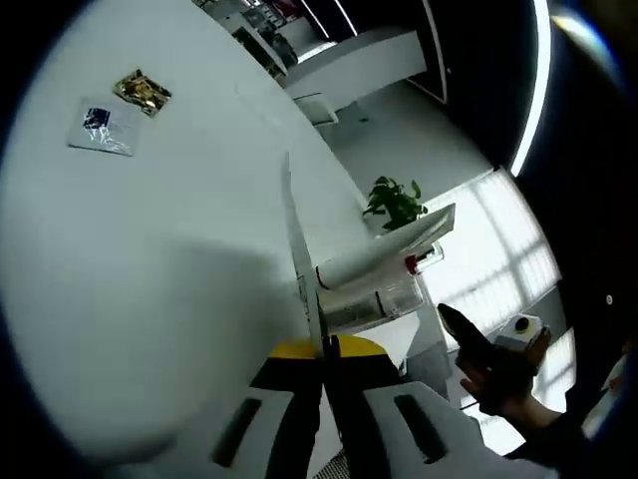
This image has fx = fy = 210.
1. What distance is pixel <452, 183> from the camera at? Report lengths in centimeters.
232.5 cm
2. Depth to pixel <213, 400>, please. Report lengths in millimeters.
87 mm
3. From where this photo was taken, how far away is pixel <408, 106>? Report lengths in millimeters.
2874 mm
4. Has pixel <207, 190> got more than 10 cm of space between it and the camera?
yes
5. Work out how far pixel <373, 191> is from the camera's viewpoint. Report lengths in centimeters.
110.3 cm
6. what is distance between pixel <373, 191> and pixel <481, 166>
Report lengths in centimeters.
230.3 cm
